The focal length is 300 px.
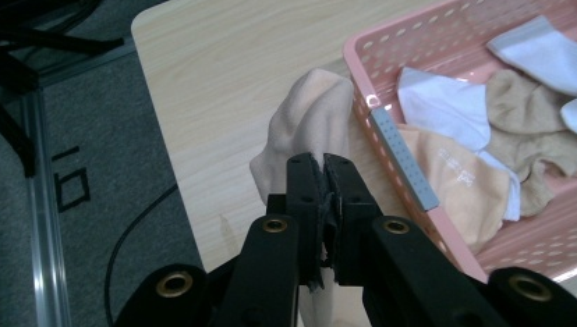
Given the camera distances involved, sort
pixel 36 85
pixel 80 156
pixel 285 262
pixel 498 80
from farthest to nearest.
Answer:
pixel 36 85
pixel 80 156
pixel 498 80
pixel 285 262

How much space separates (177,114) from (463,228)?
0.974ft

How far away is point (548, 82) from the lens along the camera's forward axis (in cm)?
27.2

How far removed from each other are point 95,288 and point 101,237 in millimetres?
150

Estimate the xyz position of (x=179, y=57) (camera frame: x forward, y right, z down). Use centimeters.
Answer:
(35.3, -12.7, -12.3)

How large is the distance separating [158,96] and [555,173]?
40.1cm

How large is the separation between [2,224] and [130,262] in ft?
1.549

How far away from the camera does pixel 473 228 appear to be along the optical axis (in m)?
0.245

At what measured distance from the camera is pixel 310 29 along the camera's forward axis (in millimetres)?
347

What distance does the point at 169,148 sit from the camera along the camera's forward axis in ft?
1.040

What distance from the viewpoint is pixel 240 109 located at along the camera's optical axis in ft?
1.061

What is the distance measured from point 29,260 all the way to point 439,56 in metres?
1.222

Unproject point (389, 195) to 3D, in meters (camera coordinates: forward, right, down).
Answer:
(0.281, 0.094, 0.030)

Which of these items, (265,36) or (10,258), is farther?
(10,258)

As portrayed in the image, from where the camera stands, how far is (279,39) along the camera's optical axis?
347mm

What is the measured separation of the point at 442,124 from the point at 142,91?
42.78 inches

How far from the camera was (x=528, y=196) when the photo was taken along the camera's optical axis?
25.8 centimetres

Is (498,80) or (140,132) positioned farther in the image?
(140,132)

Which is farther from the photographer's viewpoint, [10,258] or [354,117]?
[10,258]

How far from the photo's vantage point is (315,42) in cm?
34.1

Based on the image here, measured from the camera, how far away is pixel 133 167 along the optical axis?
39.63 inches

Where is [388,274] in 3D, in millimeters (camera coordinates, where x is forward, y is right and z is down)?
(63, 21, 23)

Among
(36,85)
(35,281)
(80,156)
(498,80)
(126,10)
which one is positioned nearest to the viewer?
(498,80)
